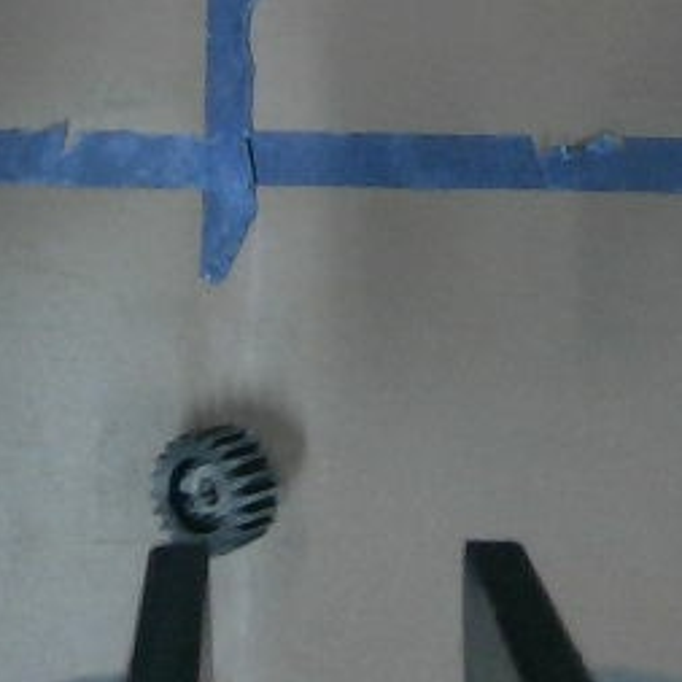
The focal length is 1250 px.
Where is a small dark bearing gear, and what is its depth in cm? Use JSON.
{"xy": [217, 489], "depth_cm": 23.0}
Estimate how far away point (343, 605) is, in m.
0.23
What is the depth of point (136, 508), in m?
0.23
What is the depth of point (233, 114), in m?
0.23
